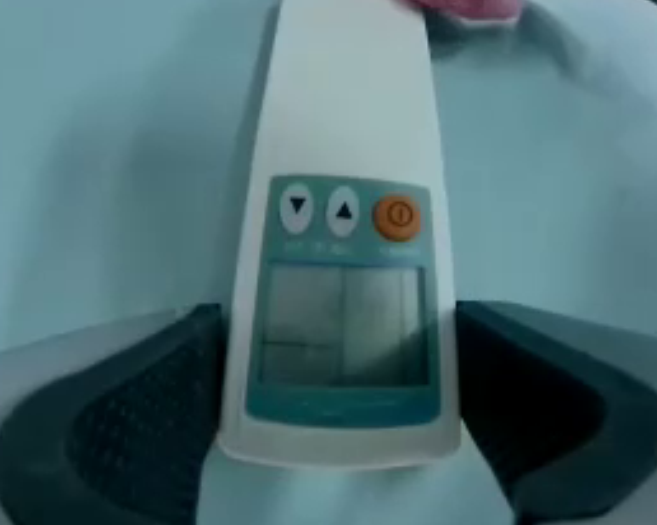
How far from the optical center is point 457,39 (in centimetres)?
13.9

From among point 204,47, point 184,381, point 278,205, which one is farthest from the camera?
point 204,47

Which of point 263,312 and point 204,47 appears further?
point 204,47

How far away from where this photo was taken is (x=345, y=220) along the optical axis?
0.338 ft

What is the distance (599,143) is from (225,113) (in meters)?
0.150

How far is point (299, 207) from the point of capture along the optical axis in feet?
0.338

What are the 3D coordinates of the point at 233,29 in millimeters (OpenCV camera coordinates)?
(-39, -89, 130)

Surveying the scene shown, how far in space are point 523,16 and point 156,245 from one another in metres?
0.187

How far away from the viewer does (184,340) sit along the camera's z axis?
0.080 meters

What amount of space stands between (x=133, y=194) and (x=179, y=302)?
3.7 cm

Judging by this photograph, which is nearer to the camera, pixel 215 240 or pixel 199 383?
pixel 199 383

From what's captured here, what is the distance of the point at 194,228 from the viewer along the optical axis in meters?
0.115

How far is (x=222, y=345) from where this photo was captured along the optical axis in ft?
0.375

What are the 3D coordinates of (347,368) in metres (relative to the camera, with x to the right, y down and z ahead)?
(0.004, 0.025, 0.096)

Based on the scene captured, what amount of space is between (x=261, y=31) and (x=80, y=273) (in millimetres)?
109

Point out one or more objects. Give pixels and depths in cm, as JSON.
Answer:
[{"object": "remote control", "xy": [347, 205], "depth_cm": 10.4}]

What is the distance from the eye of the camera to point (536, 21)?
14.6 cm

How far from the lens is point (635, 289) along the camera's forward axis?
0.124 m
